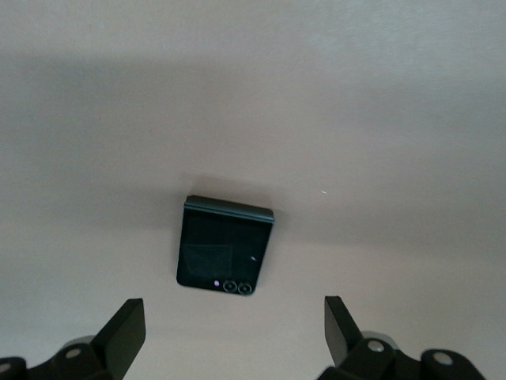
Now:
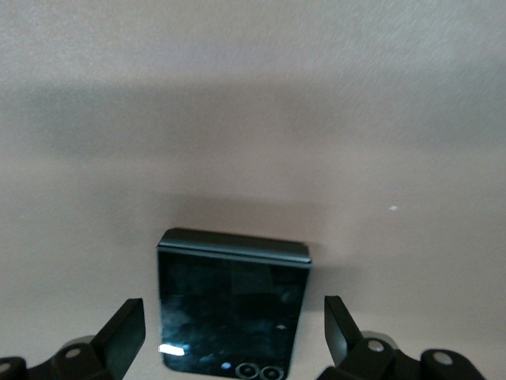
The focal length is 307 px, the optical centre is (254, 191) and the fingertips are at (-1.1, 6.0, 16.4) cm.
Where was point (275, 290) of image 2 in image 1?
[251, 235]
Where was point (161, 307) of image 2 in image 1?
[180, 243]
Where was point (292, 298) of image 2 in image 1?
[261, 240]
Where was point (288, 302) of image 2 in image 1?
[259, 243]
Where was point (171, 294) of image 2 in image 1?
[188, 235]
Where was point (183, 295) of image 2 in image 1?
[195, 236]
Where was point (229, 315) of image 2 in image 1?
[222, 251]
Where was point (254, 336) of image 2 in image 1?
[236, 264]
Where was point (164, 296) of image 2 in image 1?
[184, 236]
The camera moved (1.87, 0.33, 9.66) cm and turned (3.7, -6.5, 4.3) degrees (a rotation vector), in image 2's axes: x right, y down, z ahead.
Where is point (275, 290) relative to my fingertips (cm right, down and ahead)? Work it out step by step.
Match in image 1: (251, 235)
Lens distortion: small
With the camera's turn undone = (251, 235) rotated by (-3.7, 6.5, -4.3) degrees = (290, 255)
Disparity in y = 255 - 290 = -35 px
Pixels from centre = 255 - 191 = 64 px
Depth = (focal length * move down - pixels from centre * move ahead) / disparity = (307 * 0.33 - 64 * 9.66) / (-35) = (101.31 - 618.24) / (-35) = -516.93 / (-35) = 14.8 cm
Right of the camera = (x - centre x) * depth / focal length = (275 - 254) * 14.8 / 307 = 1.0 cm
Down from the camera = (y - centre y) * depth / focal length = (290 - 191) * 14.8 / 307 = 4.8 cm
From the fingertips = (right, down, depth) - fingertips = (1.0, 4.8, 14.8) - (-1.1, 6.0, 16.4) = (2.1, -1.2, -1.6) cm
Between the fingers? maybe
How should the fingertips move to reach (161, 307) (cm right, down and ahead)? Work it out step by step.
Match in image 1: (180, 243)
Lens distortion: small
With the camera's turn undone = (180, 243) rotated by (-3.7, 6.5, -4.3) degrees = (220, 267)
Disparity in x = 220 - 161 = 59 px
Pixels from centre = 220 - 254 = -34 px
Depth = (focal length * move right - pixels from centre * move ahead) / disparity = (307 * 1.87 - (-34) * 9.66) / 59 = (574.09 - (-328.44)) / 59 = 902.53 / 59 = 15.3 cm
Right of the camera = (x - centre x) * depth / focal length = (161 - 254) * 15.3 / 307 = -4.6 cm
Down from the camera = (y - centre y) * depth / focal length = (307 - 191) * 15.3 / 307 = 5.8 cm
From the fingertips = (right, down, depth) - fingertips = (-4.6, 5.8, 15.3) - (-1.1, 6.0, 16.4) = (-3.5, -0.2, -1.1) cm
Between the fingers? maybe
